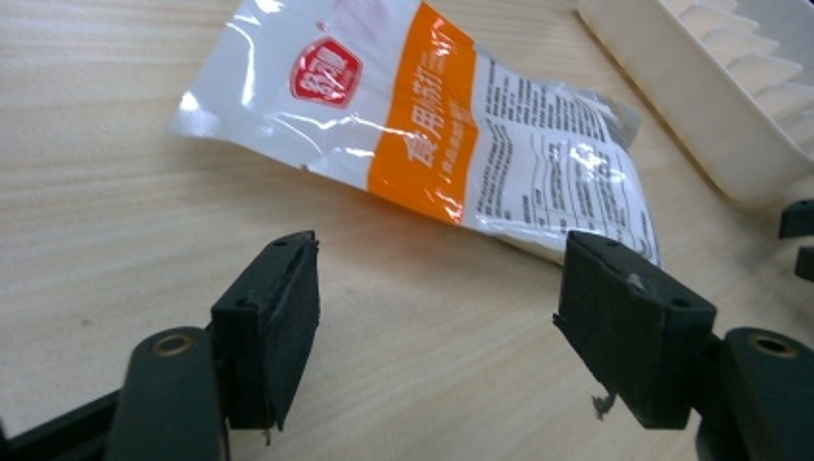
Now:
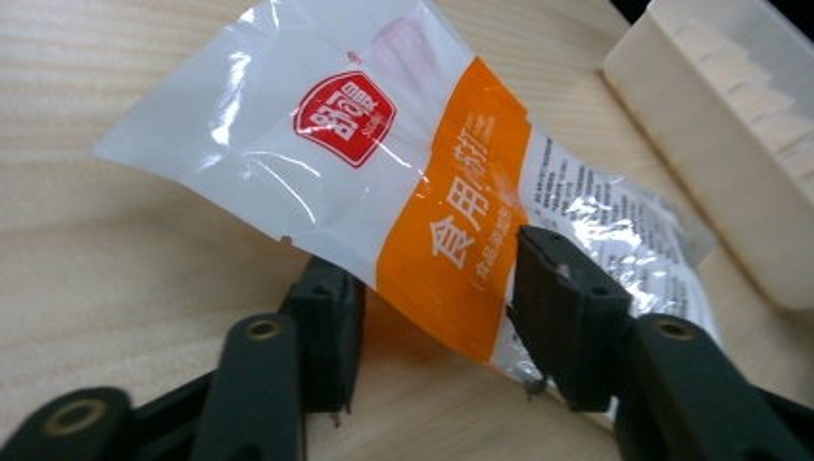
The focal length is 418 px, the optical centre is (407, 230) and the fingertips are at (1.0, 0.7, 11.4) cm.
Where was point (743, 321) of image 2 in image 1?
[693, 208]
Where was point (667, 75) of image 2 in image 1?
[629, 7]
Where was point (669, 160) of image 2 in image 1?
[636, 83]
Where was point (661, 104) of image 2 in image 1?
[626, 34]
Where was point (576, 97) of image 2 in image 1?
[550, 33]
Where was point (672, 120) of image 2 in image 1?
[636, 46]
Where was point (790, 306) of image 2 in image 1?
[741, 198]
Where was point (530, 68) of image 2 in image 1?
[505, 9]
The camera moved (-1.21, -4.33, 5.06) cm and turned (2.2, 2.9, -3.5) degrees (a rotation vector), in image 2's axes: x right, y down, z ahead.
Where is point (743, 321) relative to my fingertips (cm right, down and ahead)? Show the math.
In image 1: (693, 208)
Lens distortion: small
Without the rotation = (693, 208) rotated by (-2.2, -2.9, 3.5) degrees = (663, 241)
Shift in x = 663 - 743 = -80 px
Pixels from centre = 663 - 407 = 256 px
Depth = (focal length · move right - pixels from centre · move ahead) / shift = (418 · (-1.21) - 256 · 5.06) / (-80) = (-505.78 - 1295.36) / (-80) = -1801.14 / (-80) = 22.5 cm
Right of the camera ≈ 18.3 cm
Down from the camera ≈ 5.0 cm
Offset = (right, down, depth) - fingertips = (18.3, 5.0, 22.5) - (1.0, 0.7, 11.4) = (17.3, 4.3, 11.1) cm
Would closing now pinch that exact spot? no
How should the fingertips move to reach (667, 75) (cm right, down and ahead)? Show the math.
In image 1: (629, 7)
Lens distortion: small
Without the rotation = (629, 7) rotated by (-2.2, -2.9, 3.5) degrees = (611, 45)
Shift in x = 611 - 667 = -56 px
Pixels from centre = 611 - 407 = 204 px
Depth = (focal length · move right - pixels from centre · move ahead) / shift = (418 · (-1.21) - 204 · 5.06) / (-56) = (-505.78 - 1032.24) / (-56) = -1538.02 / (-56) = 27.5 cm
Right of the camera ≈ 17.3 cm
Down from the camera ≈ -10.3 cm
Offset = (right, down, depth) - fingertips = (17.3, -10.3, 27.5) - (1.0, 0.7, 11.4) = (16.3, -11.0, 16.1) cm
Would closing now pinch that exact spot? no
